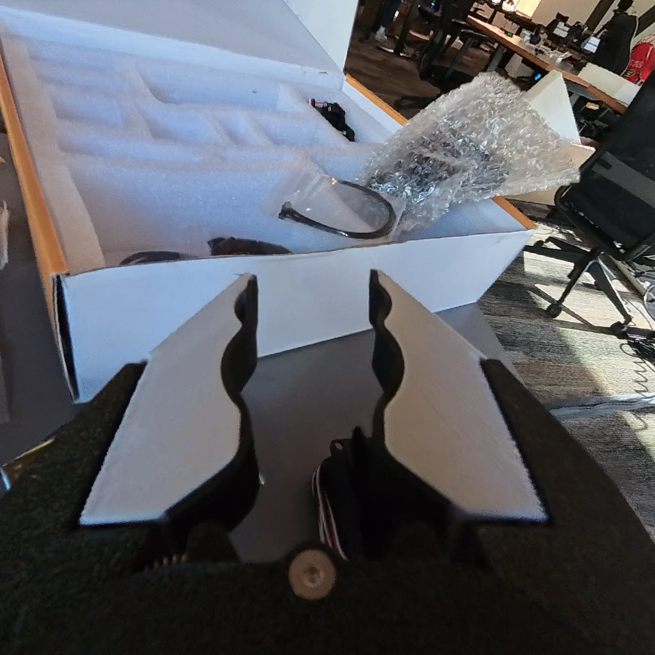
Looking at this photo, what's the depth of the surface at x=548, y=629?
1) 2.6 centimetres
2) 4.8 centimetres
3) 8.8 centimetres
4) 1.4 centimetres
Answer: 2) 4.8 centimetres
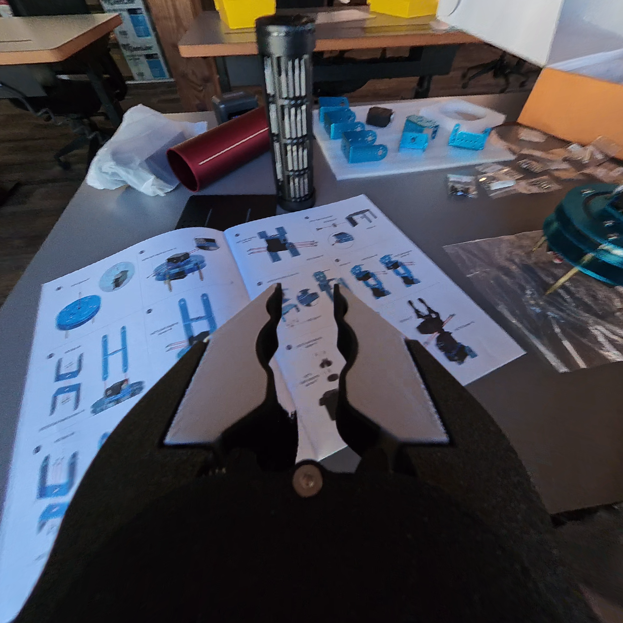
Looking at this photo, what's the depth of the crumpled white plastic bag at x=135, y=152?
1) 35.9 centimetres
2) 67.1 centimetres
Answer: 1) 35.9 centimetres
